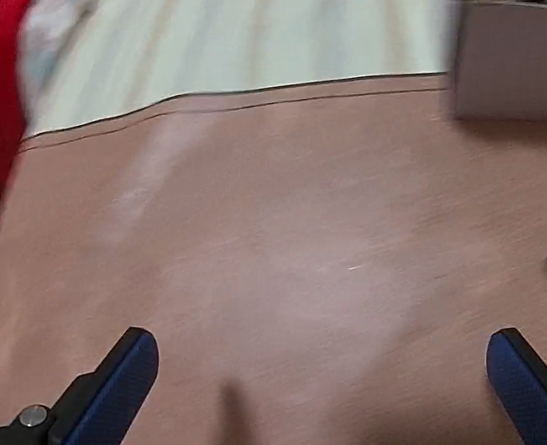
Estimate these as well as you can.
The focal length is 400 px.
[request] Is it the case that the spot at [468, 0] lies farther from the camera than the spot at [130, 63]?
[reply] No
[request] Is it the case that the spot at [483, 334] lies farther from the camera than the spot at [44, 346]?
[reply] No
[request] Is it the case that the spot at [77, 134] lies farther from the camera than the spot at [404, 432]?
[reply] Yes
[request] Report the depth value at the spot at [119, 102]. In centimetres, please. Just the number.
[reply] 24.1
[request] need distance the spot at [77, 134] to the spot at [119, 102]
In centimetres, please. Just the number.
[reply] 3.6
